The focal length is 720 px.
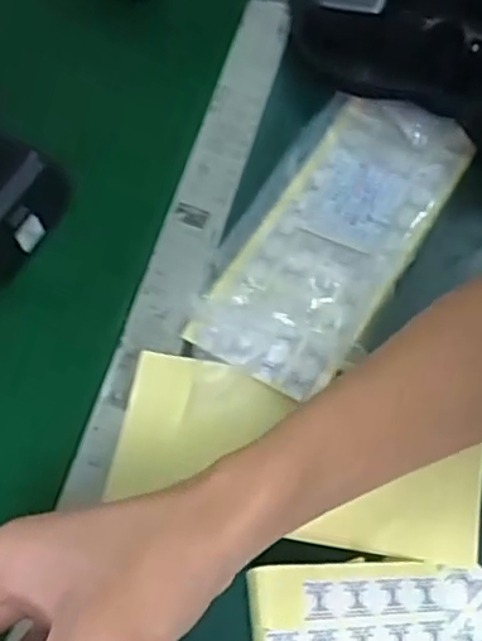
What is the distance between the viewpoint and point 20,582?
239 millimetres

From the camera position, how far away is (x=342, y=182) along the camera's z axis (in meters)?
0.478

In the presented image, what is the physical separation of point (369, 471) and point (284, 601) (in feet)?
0.278

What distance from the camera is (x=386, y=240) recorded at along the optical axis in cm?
45.7

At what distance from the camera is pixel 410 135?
1.577 ft

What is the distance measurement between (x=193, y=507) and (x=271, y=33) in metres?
0.417

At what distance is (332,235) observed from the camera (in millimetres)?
462

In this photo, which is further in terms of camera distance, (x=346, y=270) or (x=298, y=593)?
(x=346, y=270)

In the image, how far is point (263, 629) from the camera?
1.052 ft

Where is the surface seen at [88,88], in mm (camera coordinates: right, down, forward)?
(-157, -240, 767)

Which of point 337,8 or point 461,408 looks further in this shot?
point 337,8

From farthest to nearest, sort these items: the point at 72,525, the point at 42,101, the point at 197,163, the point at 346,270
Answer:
1. the point at 42,101
2. the point at 197,163
3. the point at 346,270
4. the point at 72,525

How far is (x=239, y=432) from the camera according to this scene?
0.412m

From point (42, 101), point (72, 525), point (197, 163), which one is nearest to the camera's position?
point (72, 525)

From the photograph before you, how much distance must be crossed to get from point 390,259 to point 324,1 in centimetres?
19.3

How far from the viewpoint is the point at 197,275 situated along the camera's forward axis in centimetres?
47.1

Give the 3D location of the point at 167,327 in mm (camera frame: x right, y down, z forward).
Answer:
(-45, 5, 452)

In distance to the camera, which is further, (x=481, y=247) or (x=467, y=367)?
(x=481, y=247)

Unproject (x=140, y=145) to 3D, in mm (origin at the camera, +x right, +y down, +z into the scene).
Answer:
(-111, -195, 821)

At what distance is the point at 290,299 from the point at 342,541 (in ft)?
0.481

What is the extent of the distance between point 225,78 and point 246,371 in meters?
0.243

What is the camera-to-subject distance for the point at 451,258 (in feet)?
1.508

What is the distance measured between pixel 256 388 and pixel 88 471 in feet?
0.354
